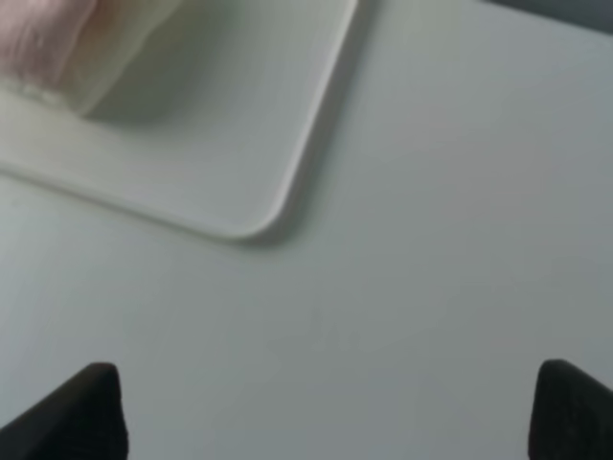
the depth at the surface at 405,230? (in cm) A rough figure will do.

37 centimetres

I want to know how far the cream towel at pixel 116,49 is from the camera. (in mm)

357 millimetres

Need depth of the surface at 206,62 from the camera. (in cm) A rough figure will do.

39 centimetres

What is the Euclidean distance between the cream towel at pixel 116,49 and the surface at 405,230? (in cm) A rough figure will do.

21 centimetres

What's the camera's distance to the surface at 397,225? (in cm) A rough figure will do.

37 centimetres

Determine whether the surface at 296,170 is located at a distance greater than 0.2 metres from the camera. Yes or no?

Yes

